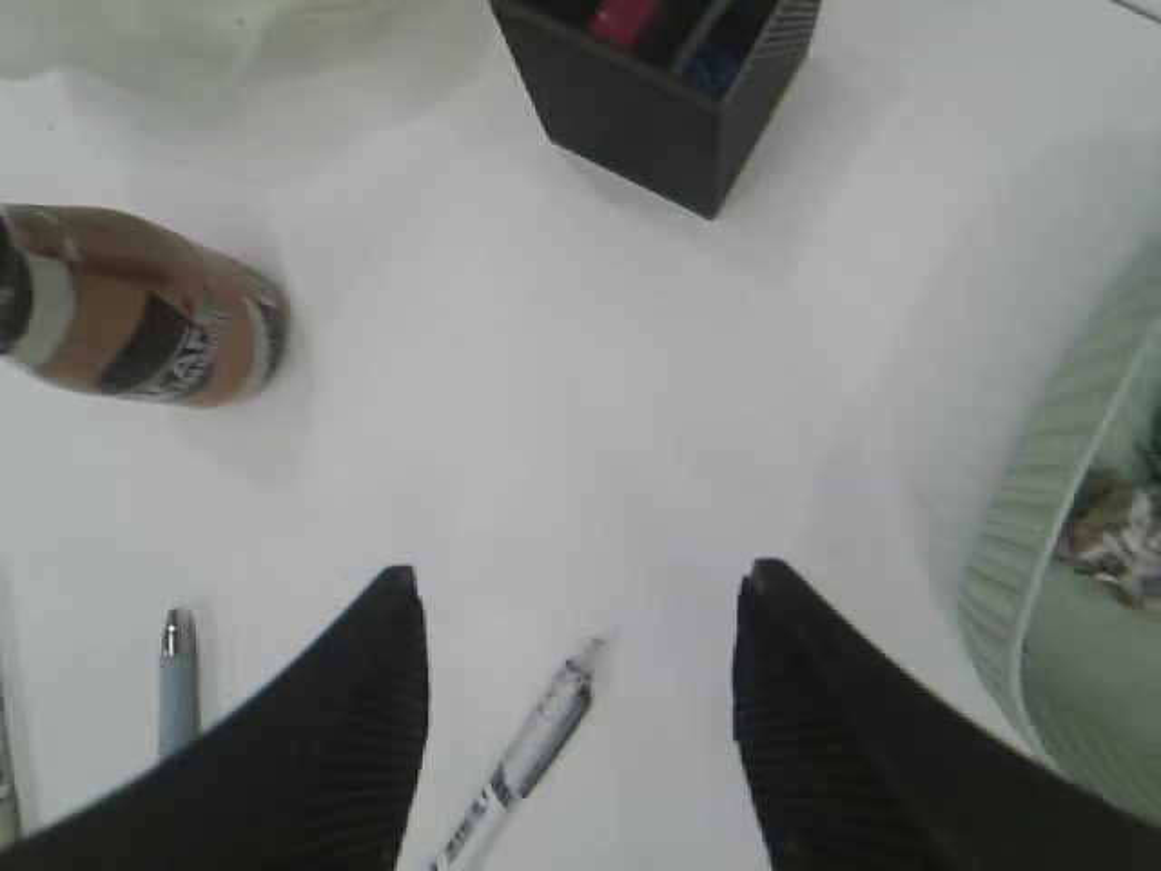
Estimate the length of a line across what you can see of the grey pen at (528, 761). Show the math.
Physical span: about 1.5 cm
Opposite edges: (508, 748), (544, 772)
Apparent span = sqrt((544 - 508)^2 + (772 - 748)^2) = 43 px
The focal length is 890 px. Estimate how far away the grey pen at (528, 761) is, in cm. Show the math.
Distance from the camera = focal length * physical span / apparent span = 890 * 1.5 / 43 = 31.0 cm
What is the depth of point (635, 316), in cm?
32.0
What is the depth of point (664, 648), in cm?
31.3
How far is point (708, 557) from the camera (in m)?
0.313
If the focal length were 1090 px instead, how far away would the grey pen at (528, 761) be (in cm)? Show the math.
Distance from the camera = focal length * physical span / apparent span = 1090 * 1.5 / 43 = 38.0 cm
